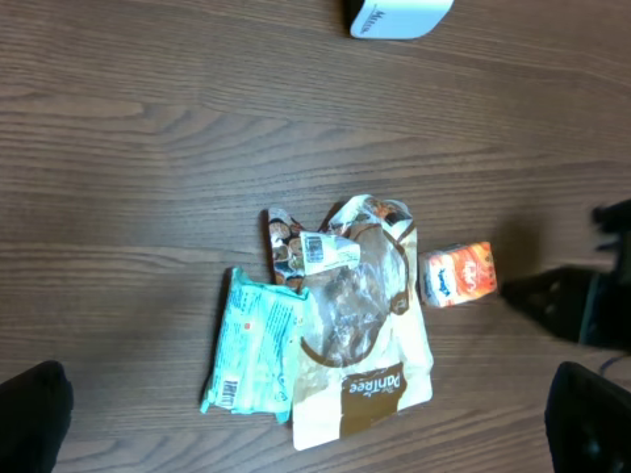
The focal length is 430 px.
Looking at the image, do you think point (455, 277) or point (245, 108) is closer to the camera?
point (245, 108)

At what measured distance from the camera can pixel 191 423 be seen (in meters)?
0.364

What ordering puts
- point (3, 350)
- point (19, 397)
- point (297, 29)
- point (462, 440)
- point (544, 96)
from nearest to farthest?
point (19, 397) → point (3, 350) → point (297, 29) → point (462, 440) → point (544, 96)

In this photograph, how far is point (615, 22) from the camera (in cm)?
53.8

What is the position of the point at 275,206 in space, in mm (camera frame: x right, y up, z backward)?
(-37, 27, -392)

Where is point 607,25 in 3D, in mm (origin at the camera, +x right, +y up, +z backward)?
(351, 254, -533)

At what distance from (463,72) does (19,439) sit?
490 millimetres

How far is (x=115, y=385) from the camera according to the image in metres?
0.344

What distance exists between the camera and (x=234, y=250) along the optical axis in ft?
1.242

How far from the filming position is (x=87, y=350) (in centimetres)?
33.7

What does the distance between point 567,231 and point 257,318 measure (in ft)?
1.241

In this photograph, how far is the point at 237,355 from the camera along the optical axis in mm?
354

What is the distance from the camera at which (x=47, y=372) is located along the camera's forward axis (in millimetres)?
85

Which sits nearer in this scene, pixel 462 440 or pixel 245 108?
pixel 245 108

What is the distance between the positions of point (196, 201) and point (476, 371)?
0.339 meters

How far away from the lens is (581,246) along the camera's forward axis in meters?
0.515

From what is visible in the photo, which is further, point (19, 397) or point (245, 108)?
point (245, 108)

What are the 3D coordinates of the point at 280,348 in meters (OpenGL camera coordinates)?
(-0.030, -0.096, -0.364)

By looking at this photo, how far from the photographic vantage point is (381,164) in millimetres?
429

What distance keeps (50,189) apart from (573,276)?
0.445 metres

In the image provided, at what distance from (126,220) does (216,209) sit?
7.5 cm

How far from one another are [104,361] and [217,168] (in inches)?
7.44

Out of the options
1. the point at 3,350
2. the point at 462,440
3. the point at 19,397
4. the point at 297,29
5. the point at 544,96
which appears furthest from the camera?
the point at 544,96
